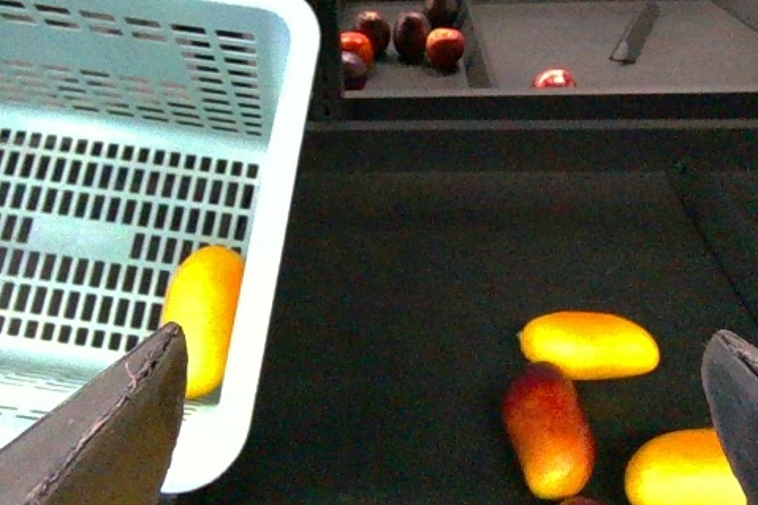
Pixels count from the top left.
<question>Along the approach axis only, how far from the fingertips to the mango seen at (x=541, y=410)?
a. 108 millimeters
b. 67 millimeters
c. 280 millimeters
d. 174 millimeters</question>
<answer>c</answer>
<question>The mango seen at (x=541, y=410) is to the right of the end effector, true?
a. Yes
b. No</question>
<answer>a</answer>
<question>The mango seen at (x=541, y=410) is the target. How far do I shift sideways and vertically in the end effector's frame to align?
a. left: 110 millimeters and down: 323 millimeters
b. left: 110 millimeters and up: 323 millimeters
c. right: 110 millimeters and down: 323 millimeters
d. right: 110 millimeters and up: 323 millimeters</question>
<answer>c</answer>
